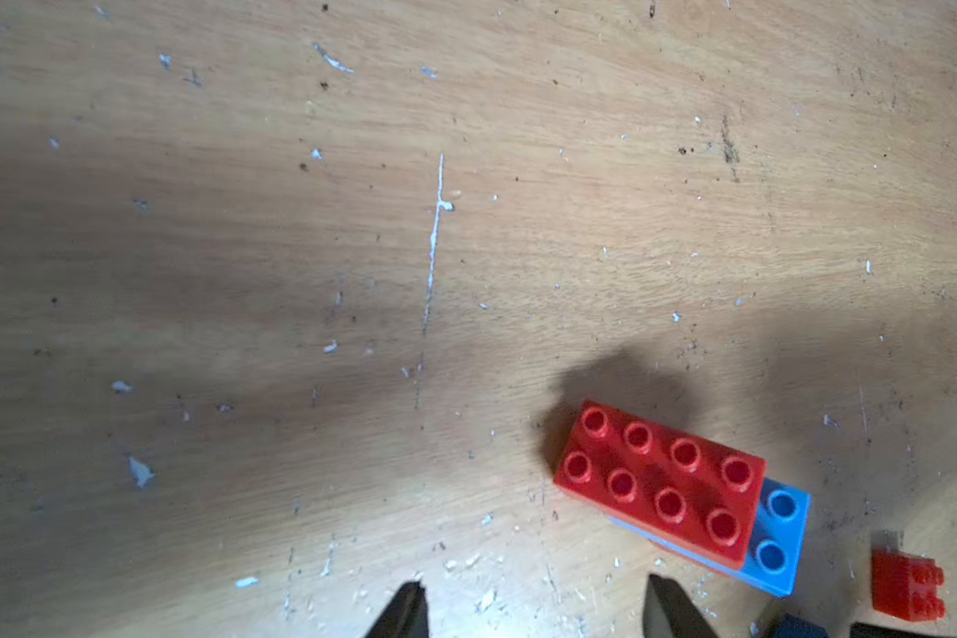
> What's the approach-axis offset to the red toy brick seen at x=662, y=485 from the fingertips, in mm?
56
> left or right of the gripper, the red toy brick seen at x=662, y=485?
right
